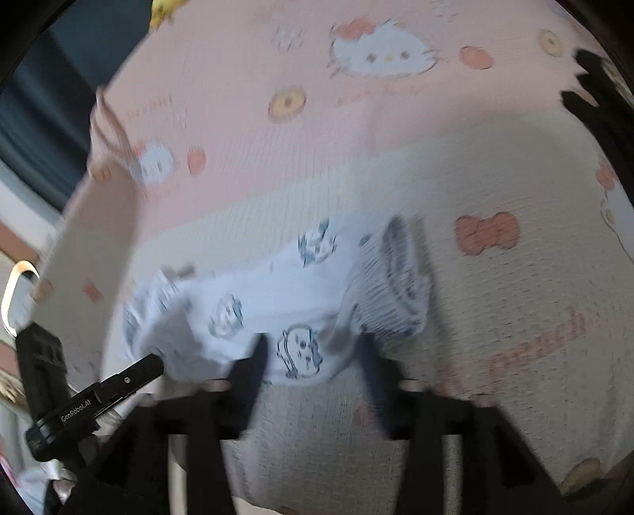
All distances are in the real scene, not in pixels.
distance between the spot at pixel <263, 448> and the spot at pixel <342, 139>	34 cm
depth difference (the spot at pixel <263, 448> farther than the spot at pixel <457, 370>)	3 cm
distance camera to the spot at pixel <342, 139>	27 cm
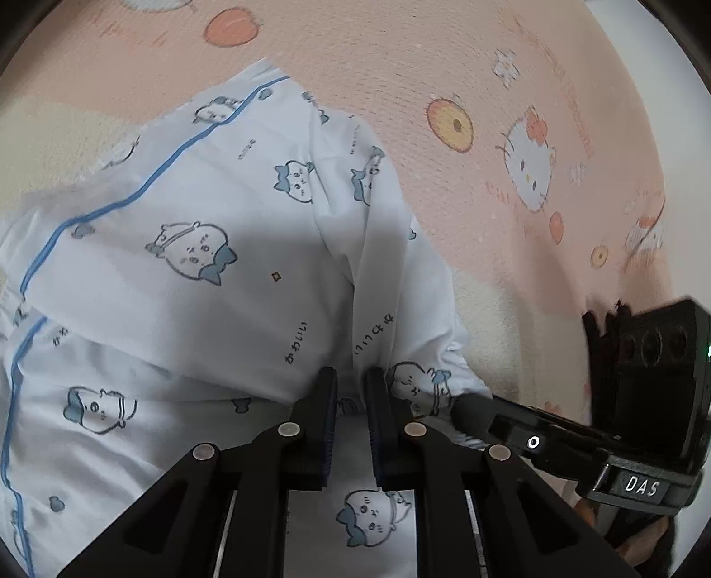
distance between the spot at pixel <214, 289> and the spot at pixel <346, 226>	8 cm
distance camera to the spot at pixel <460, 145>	25 cm
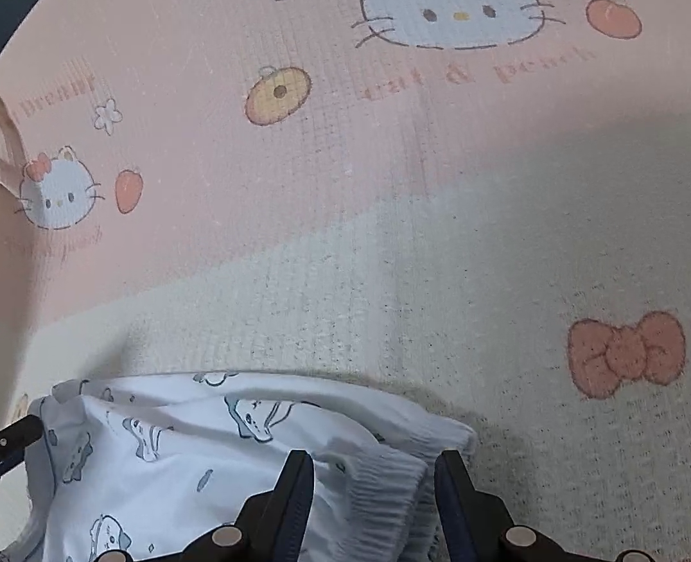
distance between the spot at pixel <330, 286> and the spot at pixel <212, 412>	10 cm
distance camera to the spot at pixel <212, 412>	18 cm
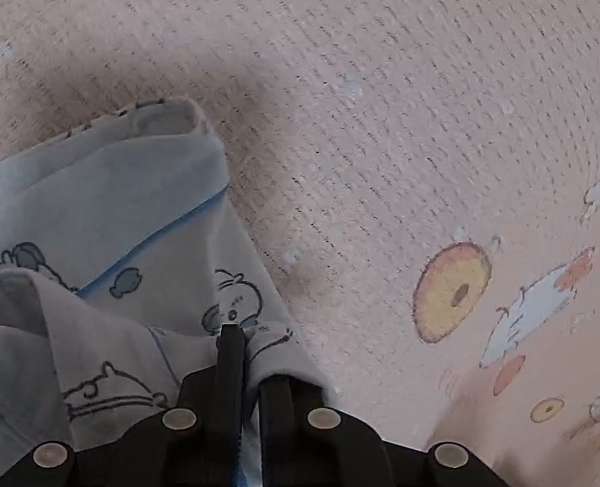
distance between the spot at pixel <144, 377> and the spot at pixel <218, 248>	6 cm
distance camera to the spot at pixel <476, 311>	27 cm
